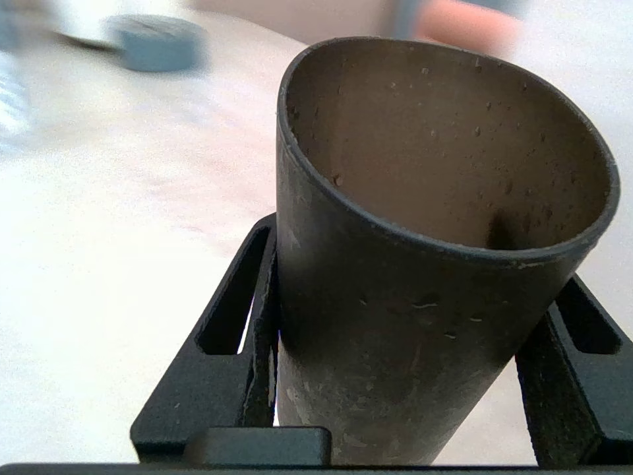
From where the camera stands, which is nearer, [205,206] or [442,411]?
[442,411]

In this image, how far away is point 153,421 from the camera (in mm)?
70

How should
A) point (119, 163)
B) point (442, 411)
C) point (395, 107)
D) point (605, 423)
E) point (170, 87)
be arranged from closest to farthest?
1. point (605, 423)
2. point (442, 411)
3. point (395, 107)
4. point (119, 163)
5. point (170, 87)

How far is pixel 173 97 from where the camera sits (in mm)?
629

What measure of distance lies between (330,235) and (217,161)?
0.432 metres

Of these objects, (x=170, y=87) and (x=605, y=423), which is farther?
(x=170, y=87)

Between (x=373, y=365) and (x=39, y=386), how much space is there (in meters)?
0.235

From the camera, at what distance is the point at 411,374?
82 millimetres

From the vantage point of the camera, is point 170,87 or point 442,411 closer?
point 442,411

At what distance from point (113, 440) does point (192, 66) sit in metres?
0.623

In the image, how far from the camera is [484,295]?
0.217ft

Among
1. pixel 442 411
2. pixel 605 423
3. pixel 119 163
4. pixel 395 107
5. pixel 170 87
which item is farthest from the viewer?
pixel 170 87

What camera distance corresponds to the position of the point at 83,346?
0.880 feet

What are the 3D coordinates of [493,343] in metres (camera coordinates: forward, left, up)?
(0.077, -0.033, -0.020)

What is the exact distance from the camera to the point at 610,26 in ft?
0.630

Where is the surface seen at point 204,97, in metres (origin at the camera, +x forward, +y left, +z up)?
(0.637, 0.159, 0.201)

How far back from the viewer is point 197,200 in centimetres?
41.4

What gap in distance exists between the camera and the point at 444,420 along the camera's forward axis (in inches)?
3.81

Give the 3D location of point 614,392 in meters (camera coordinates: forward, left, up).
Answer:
(0.068, -0.050, -0.026)

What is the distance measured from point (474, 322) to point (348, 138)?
67mm

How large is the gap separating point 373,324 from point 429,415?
0.033 m

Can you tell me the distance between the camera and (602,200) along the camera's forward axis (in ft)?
0.253
